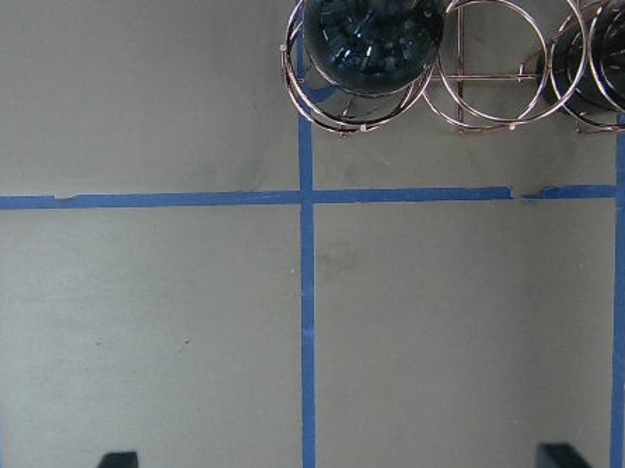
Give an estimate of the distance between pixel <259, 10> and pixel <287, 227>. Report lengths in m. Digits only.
0.162
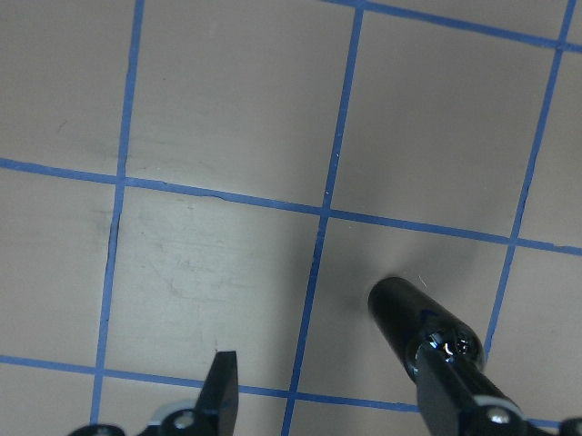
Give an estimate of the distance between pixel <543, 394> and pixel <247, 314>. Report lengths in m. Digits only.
0.410
